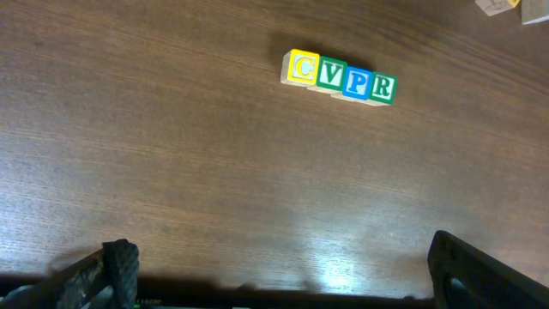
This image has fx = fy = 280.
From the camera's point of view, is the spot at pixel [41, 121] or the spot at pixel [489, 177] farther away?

The spot at pixel [489, 177].

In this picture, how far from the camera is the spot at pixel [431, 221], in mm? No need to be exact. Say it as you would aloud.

Three hundred seventy-three millimetres.

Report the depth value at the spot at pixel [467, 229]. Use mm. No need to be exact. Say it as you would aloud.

Three hundred eighty-nine millimetres.

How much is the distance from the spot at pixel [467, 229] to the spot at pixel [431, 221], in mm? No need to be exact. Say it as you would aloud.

Sixty-five millimetres.

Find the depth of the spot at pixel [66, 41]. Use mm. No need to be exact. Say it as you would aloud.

Two hundred fifty-one millimetres.

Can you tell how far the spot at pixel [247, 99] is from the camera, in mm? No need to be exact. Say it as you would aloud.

Two hundred ninety-five millimetres.

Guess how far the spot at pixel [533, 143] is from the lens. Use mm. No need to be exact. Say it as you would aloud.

Three hundred ninety-three millimetres.

